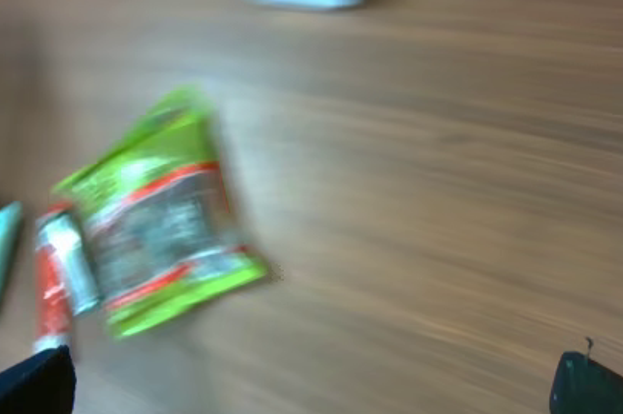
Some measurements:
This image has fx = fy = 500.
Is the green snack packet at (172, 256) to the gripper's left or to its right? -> left
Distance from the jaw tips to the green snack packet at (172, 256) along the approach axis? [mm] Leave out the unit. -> 257
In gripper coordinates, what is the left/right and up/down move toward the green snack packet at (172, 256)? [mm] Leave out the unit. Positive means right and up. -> -110, -133
